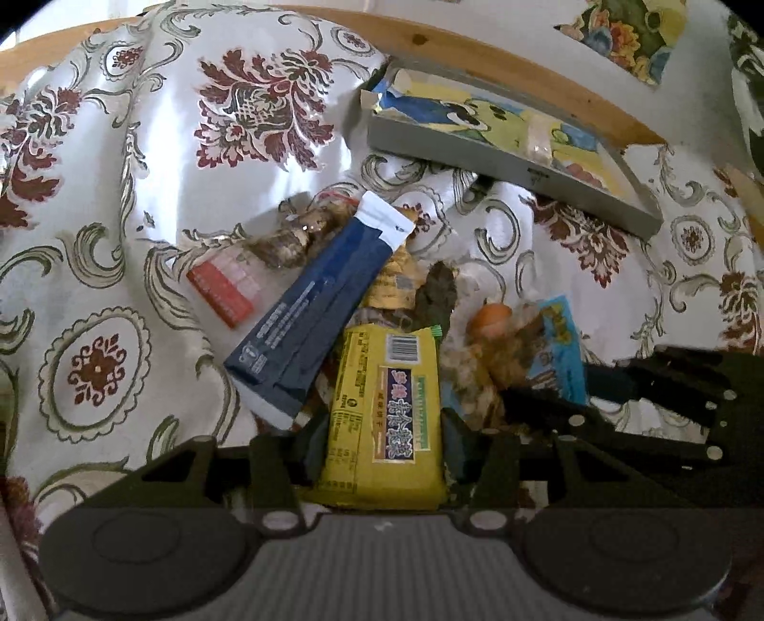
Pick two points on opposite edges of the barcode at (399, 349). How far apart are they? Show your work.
Physical size ≈ 1.6 cm
Edges: (386, 349), (418, 350)
Size in the image = √((418 − 386)² + (350 − 349)²) = 32 px
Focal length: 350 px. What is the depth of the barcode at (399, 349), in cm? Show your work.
Distance = focal length × physical size / size in the image = 350 × 1.6 / 32 = 17.5 cm
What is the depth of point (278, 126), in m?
0.256
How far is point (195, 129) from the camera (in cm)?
21.5
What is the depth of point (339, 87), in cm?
29.8
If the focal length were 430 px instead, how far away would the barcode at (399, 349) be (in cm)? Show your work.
Distance = focal length × physical size / size in the image = 430 × 1.6 / 32 = 21.5 cm
